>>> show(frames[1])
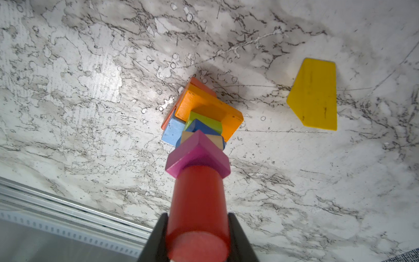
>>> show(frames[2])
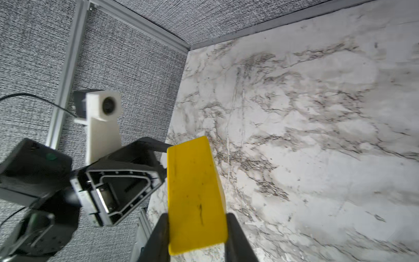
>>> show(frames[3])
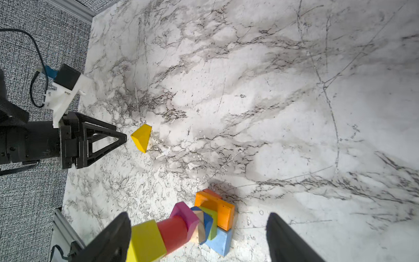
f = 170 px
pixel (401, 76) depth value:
17.8 cm
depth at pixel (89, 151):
27.8 cm
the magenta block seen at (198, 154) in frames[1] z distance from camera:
10.0 cm
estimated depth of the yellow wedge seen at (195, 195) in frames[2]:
9.3 cm
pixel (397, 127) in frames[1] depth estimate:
19.8 cm
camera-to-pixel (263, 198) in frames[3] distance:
23.7 cm
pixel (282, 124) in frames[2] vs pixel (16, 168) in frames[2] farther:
Pixel (282, 124) in frames[2]
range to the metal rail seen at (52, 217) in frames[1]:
30.9 cm
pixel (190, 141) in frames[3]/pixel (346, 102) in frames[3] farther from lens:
Pixel (190, 141) in frames[3]
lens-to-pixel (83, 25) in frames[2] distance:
54.0 cm
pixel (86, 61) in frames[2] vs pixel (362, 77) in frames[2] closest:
Pixel (362, 77) in frames[2]
